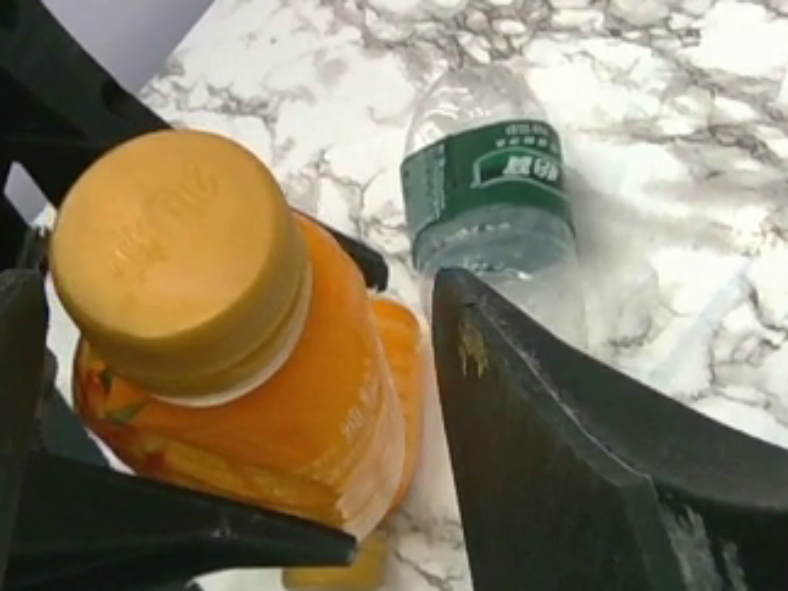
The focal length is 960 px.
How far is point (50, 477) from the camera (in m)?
0.17
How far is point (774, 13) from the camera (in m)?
0.44
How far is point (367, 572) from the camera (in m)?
0.39
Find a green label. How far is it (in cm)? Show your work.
Location: (498, 164)
Edge pixels: (404, 189), (562, 171)
Apparent span = sqrt((562 - 404)**2 + (189 - 171)**2) = 159 px
Physical span ~ 7.1 cm
Distance from the camera = focal length * physical span / apparent span = 960 * 7.1 / 159 = 42.9 cm
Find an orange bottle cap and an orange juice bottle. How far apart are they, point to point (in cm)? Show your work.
Orange bottle cap: pixel (179, 250), depth ~ 15.0 cm
Orange juice bottle: pixel (232, 365), depth ~ 15.2 cm
Offset in the image plane ~ 2.0 cm
Depth offset = 15.2 - 15.0 = 0.2 cm
Total distance = sqrt(offset in the image plane**2 + depth offset**2) = sqrt(2.0**2 + 0.2**2) = 2.0 cm
